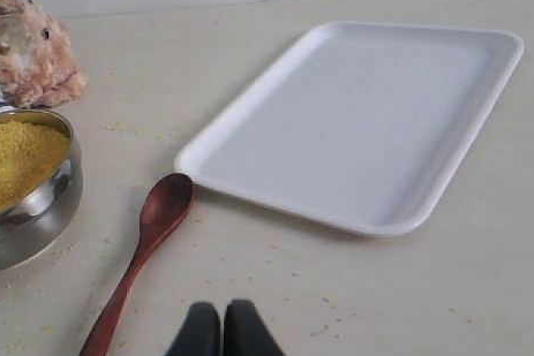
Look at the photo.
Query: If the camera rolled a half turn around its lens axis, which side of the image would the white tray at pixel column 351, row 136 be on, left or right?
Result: left
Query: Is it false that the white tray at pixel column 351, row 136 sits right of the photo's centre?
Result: no
